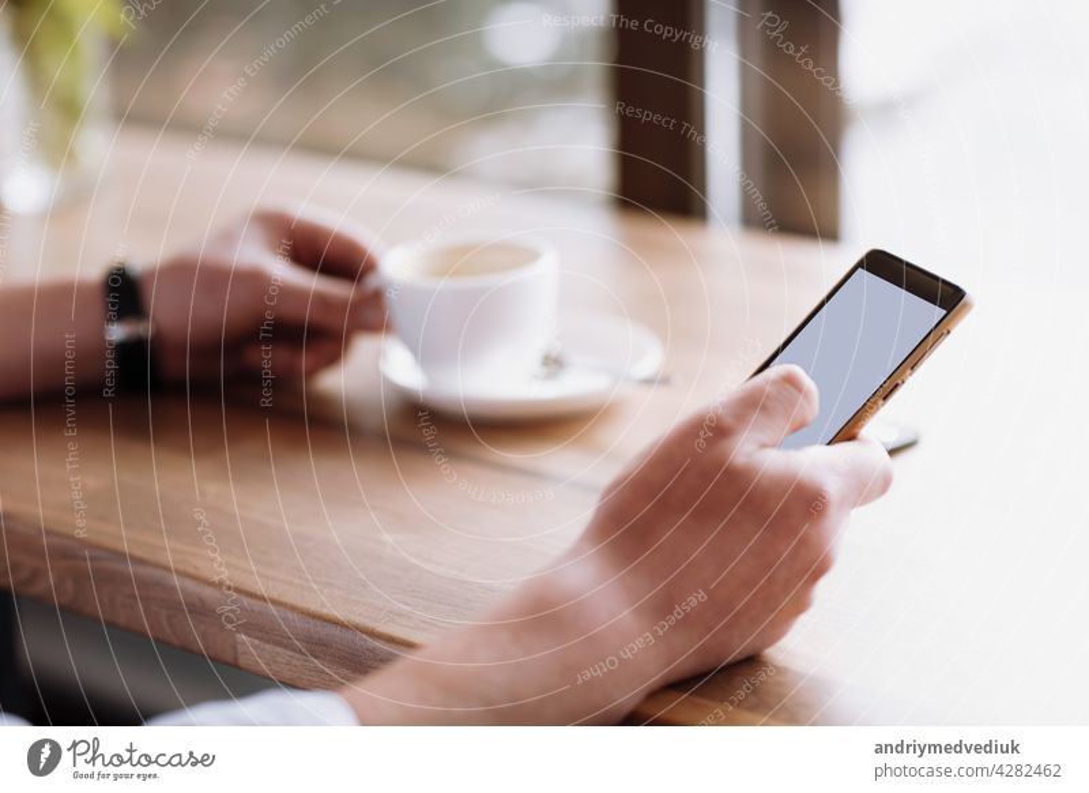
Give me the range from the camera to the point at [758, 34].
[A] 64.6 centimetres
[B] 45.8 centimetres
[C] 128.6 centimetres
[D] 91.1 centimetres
C
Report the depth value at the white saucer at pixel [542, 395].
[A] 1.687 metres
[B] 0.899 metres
B
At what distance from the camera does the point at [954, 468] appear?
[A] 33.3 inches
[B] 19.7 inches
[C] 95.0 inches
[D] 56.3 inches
A
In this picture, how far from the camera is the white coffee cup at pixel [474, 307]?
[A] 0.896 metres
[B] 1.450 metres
A
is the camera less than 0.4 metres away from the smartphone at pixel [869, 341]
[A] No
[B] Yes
A
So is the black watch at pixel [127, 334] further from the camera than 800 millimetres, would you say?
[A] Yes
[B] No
A
